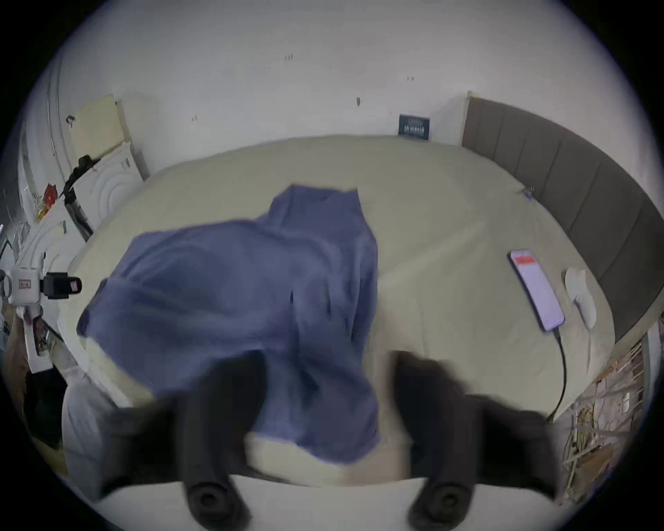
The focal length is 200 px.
<question>Compare pixel <326, 156> with pixel <472, 315>: which one is closer to the camera? Tell me briefly.</question>
<answer>Pixel <472, 315>.</answer>
<question>Looking at this photo, is pixel <194, 170> or pixel <462, 185> farther from where the picture was taken? Answer in a sentence.</question>
<answer>Pixel <194, 170> is more distant.</answer>
<question>From the camera, how far is pixel <284, 124>? I need it in centimeters. Answer in a sentence.</question>
<answer>The depth is 86.1 centimetres.</answer>
<question>What's the range from the camera to pixel <400, 234>? I need it in centimeters. Answer in a sentence.</question>
<answer>The camera is 30.5 centimetres from pixel <400, 234>.</answer>
<question>Looking at this photo, what's the depth of pixel <383, 154>? I need it in centimeters. Tell me briefly.</question>
<answer>58.7 centimetres from the camera.</answer>
<question>If you measured straight from pixel <472, 315> to pixel <194, 170> with a ruler, what would you get? I need it in centimeters. Answer in a sentence.</question>
<answer>I get 109.8 centimetres.</answer>
